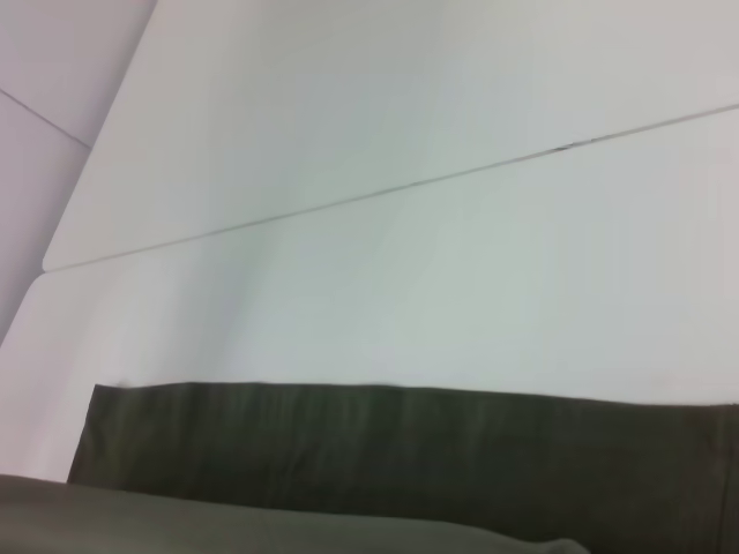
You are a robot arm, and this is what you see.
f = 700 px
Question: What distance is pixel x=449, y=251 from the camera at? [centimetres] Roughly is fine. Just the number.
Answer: 45

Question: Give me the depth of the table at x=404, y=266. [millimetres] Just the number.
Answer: 466

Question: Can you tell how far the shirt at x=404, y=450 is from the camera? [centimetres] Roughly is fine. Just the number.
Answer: 39

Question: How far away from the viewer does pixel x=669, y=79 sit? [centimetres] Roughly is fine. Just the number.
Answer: 40

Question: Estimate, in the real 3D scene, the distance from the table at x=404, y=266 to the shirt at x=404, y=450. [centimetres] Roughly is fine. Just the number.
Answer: 13

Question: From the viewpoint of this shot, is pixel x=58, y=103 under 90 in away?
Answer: Yes

